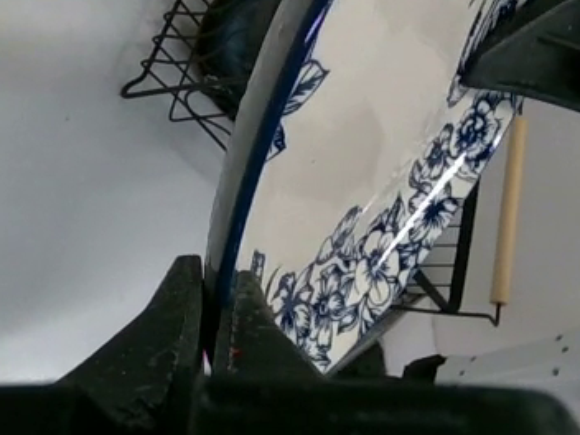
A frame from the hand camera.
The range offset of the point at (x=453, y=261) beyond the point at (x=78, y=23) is 28.8 centimetres.
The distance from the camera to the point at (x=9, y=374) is 42.0 centimetres.
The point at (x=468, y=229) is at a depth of 76.1 centimetres.
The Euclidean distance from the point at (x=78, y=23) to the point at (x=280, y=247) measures 37.2 centimetres.
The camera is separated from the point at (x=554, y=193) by 91.8 centimetres.
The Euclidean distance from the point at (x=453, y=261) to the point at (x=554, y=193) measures 24.6 centimetres.
